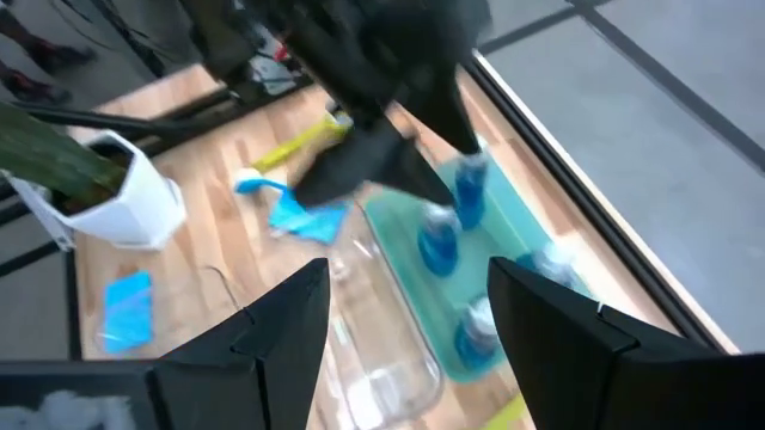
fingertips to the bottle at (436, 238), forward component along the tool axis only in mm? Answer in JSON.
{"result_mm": 301}
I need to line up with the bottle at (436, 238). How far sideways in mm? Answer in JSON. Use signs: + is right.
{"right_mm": 51}
